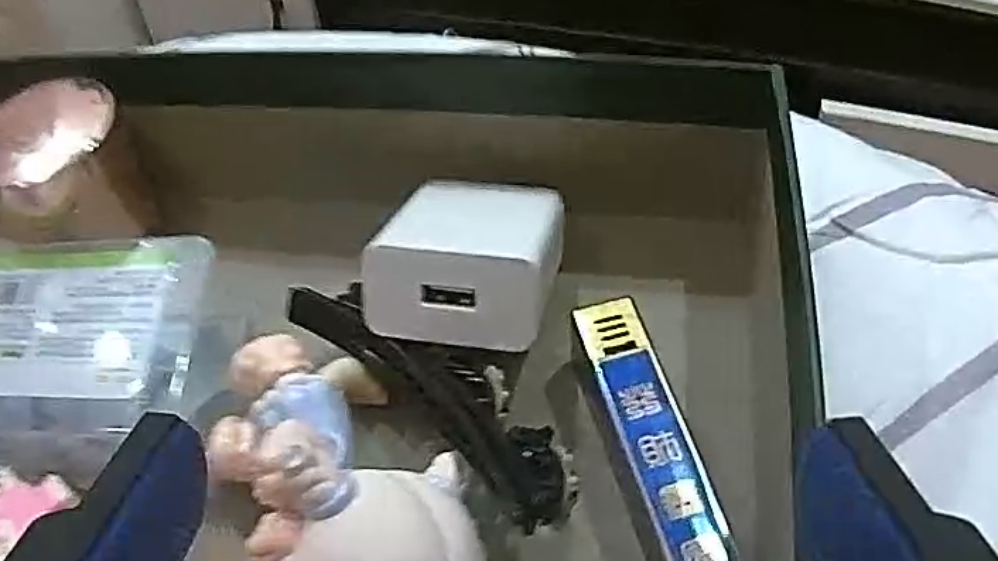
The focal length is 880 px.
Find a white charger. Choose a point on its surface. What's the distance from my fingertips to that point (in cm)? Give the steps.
Where the fingertips would meet: pixel (506, 440), depth ≈ 12.9 cm
White charger: pixel (462, 267), depth ≈ 19.0 cm
Forward = object depth − fingertip depth = 19.0 − 12.9 = 6.1 cm
Right of the fingertips ≈ -0.9 cm
Down from the fingertips ≈ -2.2 cm
Total distance = √(forward² + right² + down²) = √(6.1² + (-0.9)² + (-2.2)²) = 6.5 cm
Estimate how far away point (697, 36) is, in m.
0.982
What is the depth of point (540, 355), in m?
0.218
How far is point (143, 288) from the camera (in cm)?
20.0
